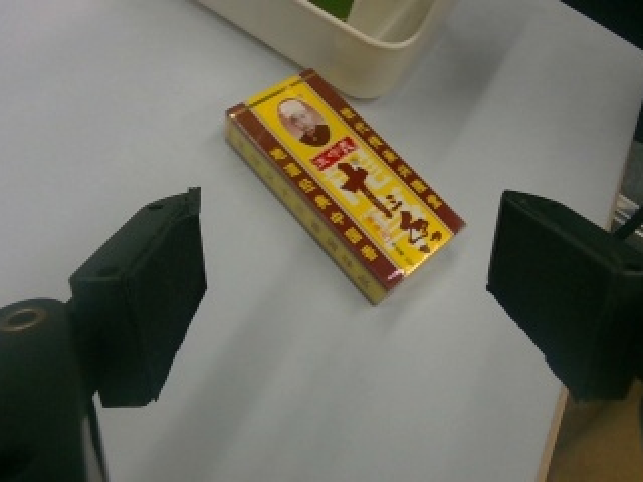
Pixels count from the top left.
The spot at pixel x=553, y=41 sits 34.7 cm from the camera.
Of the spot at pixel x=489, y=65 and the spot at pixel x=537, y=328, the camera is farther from the spot at pixel x=489, y=65.
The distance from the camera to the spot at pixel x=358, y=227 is 20.3 cm.
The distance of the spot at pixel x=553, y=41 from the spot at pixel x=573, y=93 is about 5.5 cm.
